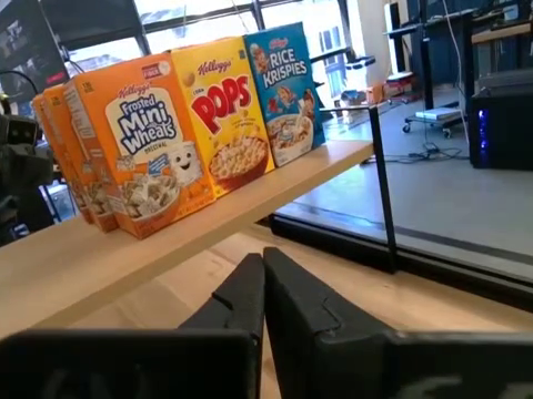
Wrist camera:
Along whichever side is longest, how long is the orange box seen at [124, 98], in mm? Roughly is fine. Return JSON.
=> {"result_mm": 120}
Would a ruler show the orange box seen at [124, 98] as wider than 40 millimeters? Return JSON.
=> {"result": true}
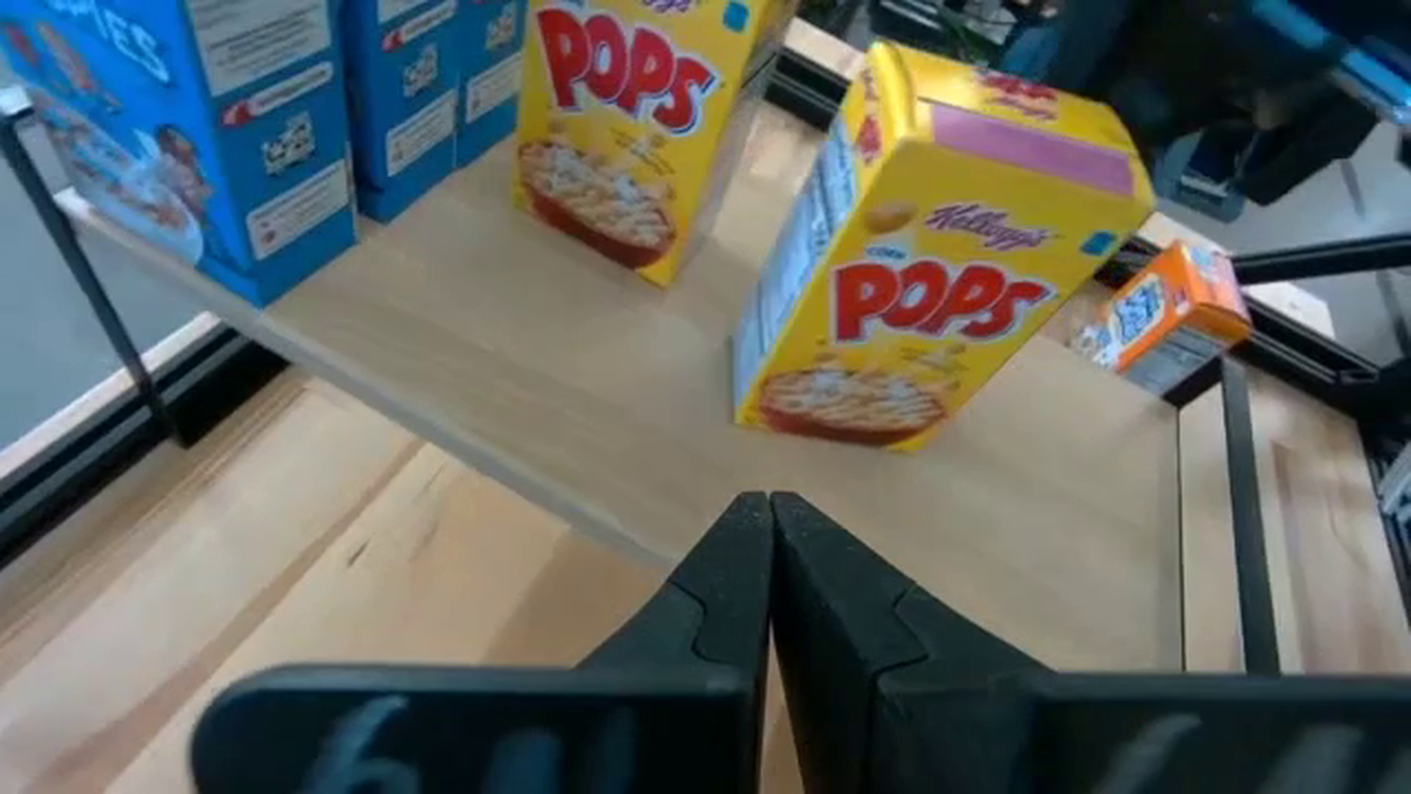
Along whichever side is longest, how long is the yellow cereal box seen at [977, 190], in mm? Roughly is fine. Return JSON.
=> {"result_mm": 124}
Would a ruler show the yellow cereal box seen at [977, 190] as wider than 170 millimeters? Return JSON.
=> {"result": false}
